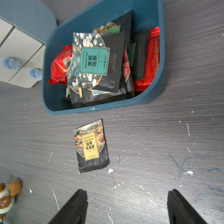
Where is the tea bags at (93, 59) left-right relative to the gripper fingers, and how far? Give it in inches. Answer in a sentence.
Answer:
The off-center distance of the tea bags at (93, 59) from the gripper centerline is 2.3 inches to the left.
Would moving the gripper 2.9 inches in its pointing direction leave it still before the tea bags at (93, 59)? Write 1 for yes and 0 for no.
Answer:
1
Gripper vs the tea bags at (93, 59) in the camera picture: move up or move down to point straight at it? Answer in a sentence.
Answer:
For the jaws to point directly at the tea bags at (93, 59), the camera frame direction is up.
